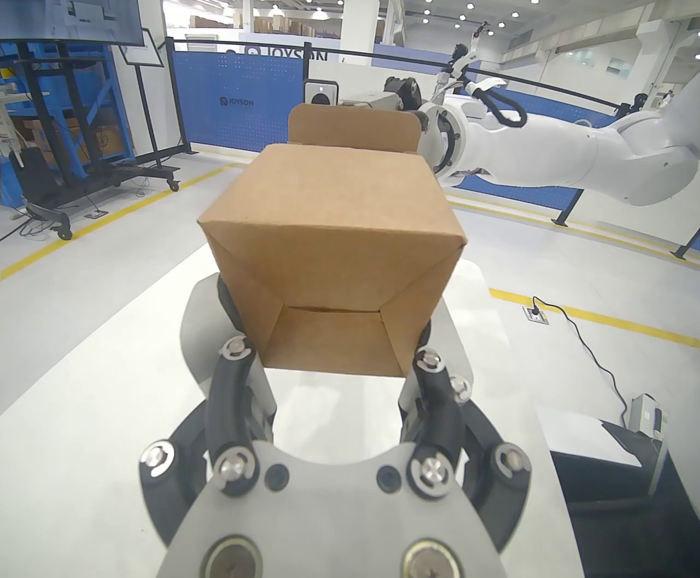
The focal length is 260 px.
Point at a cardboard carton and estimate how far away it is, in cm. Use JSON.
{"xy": [336, 240], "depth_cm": 8.0}
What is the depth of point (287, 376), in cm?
32.5
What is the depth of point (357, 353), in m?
0.12
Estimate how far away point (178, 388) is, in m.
0.29
